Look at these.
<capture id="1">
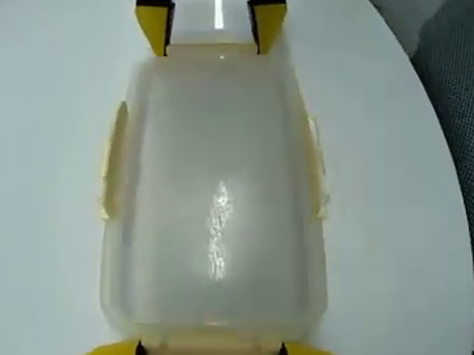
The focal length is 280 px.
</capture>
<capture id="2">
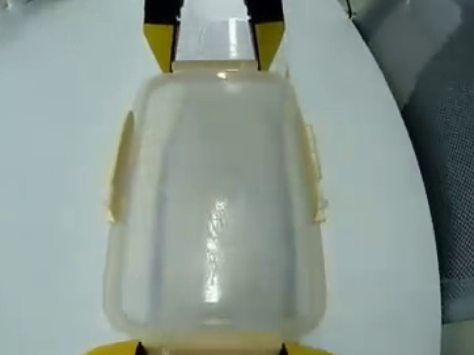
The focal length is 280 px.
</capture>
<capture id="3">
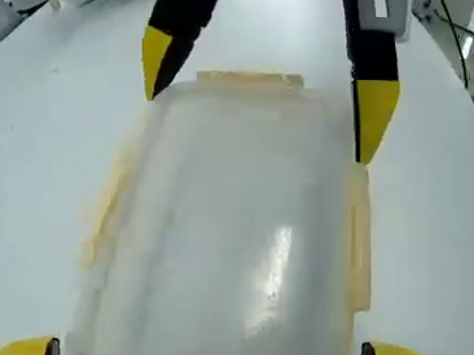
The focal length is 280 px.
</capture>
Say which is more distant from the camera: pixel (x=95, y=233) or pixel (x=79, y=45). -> Pixel (x=79, y=45).
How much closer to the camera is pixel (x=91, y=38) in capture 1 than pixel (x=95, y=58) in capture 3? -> 6.0 in.
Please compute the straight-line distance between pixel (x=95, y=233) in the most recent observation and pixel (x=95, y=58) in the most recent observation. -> 12.4 in.
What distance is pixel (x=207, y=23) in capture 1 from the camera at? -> 8.8 in.
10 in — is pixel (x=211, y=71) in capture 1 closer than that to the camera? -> Yes.
